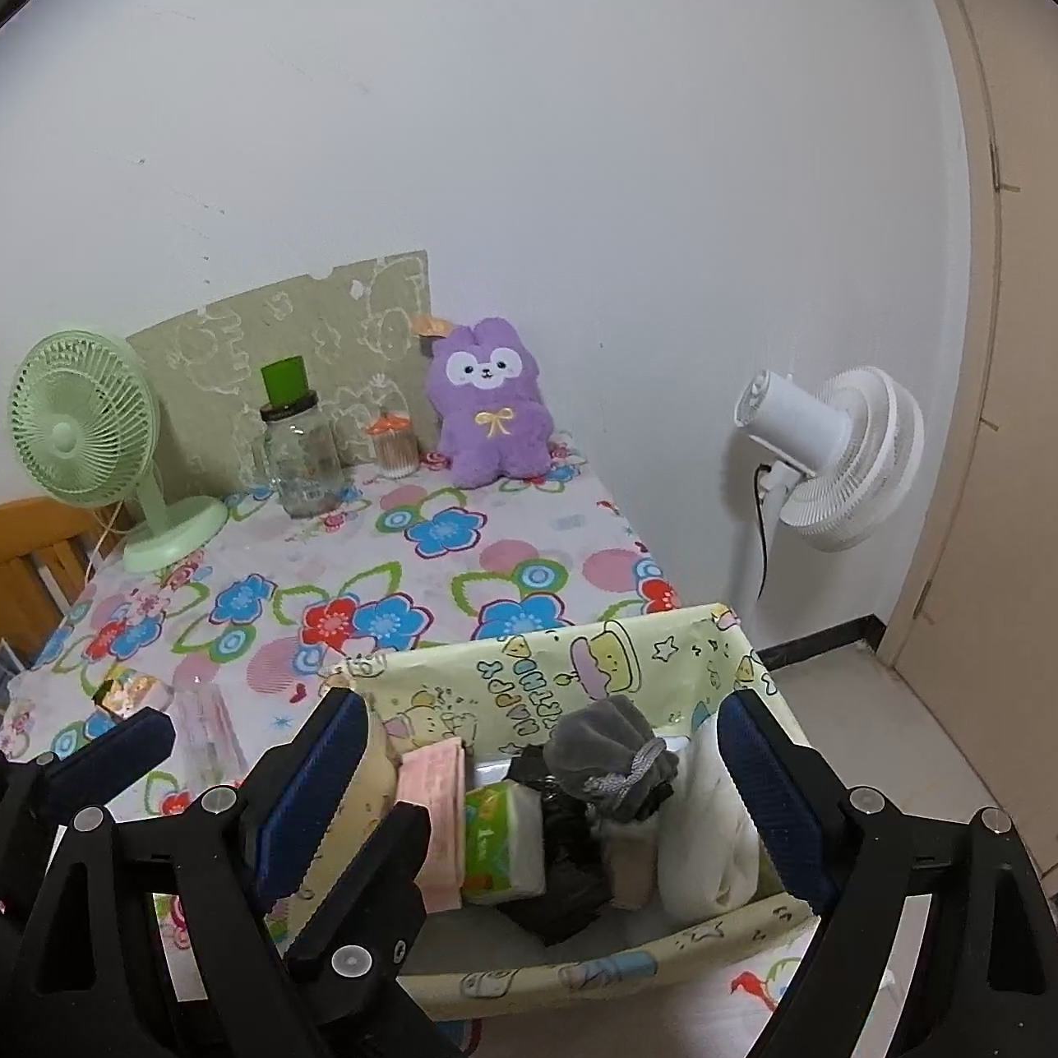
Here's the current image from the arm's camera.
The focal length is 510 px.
Input: If only the left half of the picture were kept, would the white fan be cropped out?
Output: yes
Input: In the camera image, the purple plush bunny is present on which side of the white fan: right or left?
Output: left
